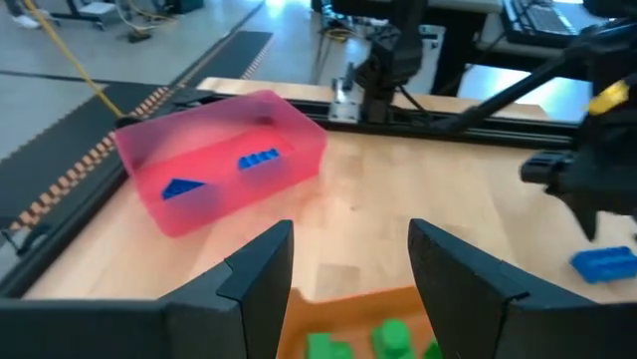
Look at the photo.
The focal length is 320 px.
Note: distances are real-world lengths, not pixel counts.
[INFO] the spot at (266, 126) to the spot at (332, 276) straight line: 0.320 m.
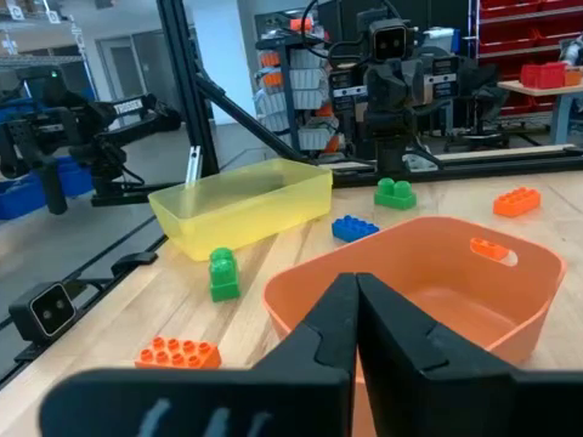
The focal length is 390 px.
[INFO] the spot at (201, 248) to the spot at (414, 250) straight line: 0.287 m.
